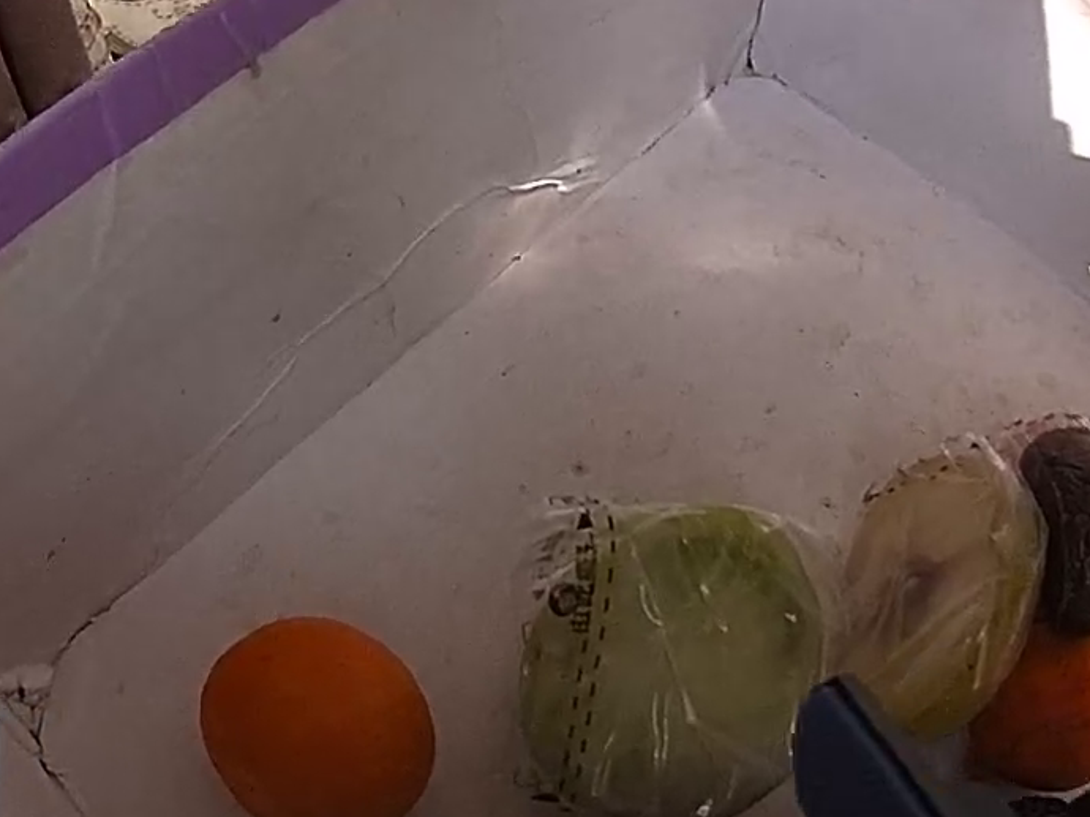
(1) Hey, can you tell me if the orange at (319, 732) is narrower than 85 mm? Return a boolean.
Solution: true
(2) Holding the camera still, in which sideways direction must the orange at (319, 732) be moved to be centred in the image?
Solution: right
